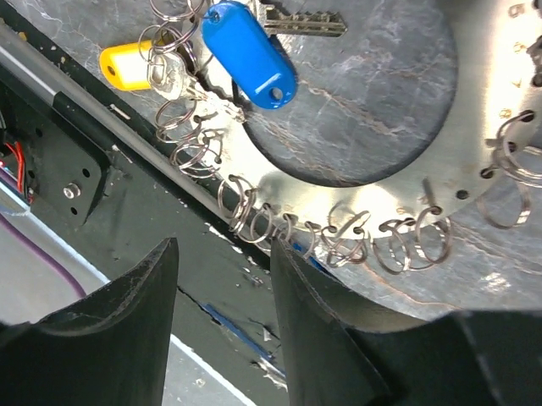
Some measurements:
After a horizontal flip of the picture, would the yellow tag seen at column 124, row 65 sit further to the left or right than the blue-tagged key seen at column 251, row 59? Right.
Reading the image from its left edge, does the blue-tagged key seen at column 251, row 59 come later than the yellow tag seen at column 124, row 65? Yes.
